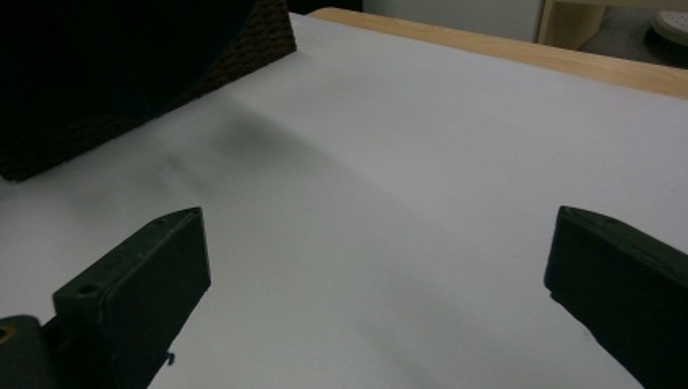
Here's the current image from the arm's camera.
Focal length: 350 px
What's the camera depth reading for the point at (227, 370)? (Unit: millimetres) Answer: 190 mm
Give the depth of the point at (297, 49) relative to the camera. (Unit: millimetres) Answer: 516 mm
How much deeper does the point at (625, 75) sit in the image than the point at (218, 250)? (Unit: millimetres) Answer: 107 mm
How far apart, point to point, are the point at (218, 250) and the point at (297, 49)? (Unit: millimetres) Answer: 364 mm
please estimate depth for the point at (628, 245)
(Unit: millimetres) Answer: 69 mm
Tell me how far into the scene the point at (99, 365) sits, measured from the camera. (Unit: millimetres) Answer: 59 mm
Would you say the point at (633, 286) sits under 100 mm away from the camera? (yes/no) Answer: Yes
